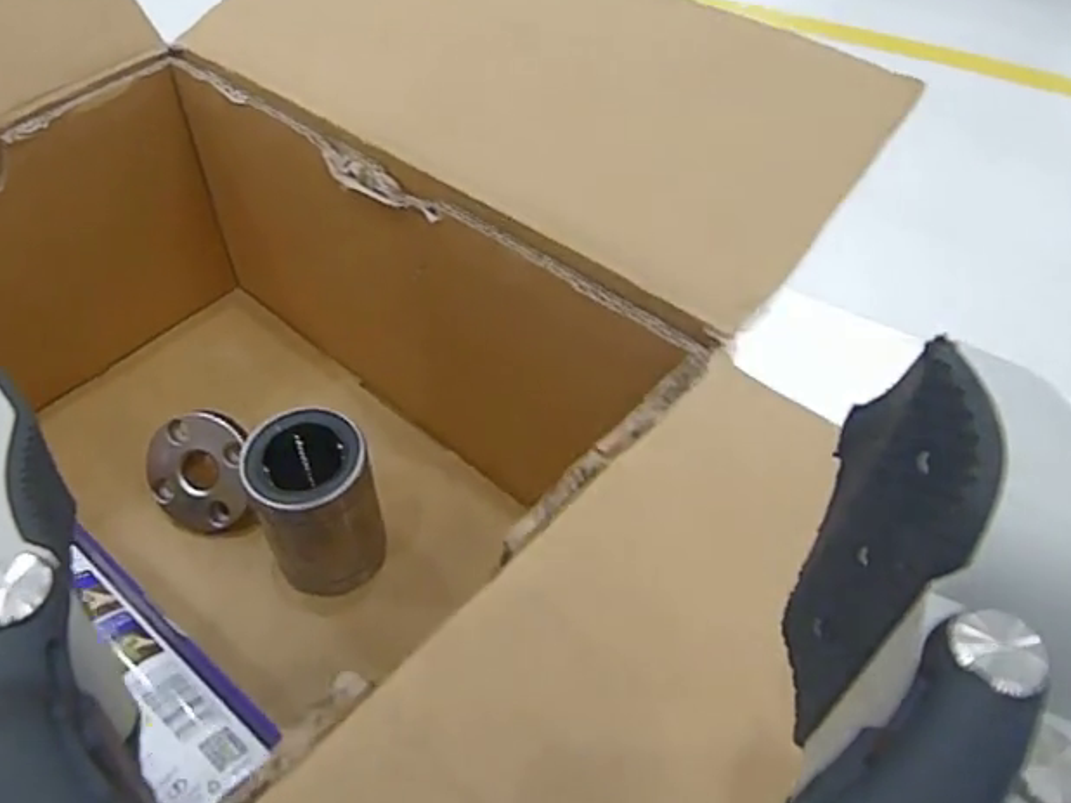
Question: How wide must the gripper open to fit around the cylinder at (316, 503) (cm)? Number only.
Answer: 4.8

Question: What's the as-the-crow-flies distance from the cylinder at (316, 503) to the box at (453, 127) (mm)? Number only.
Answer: 154

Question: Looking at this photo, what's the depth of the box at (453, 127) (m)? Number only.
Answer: 0.318

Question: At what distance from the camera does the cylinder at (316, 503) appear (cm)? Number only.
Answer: 32.4

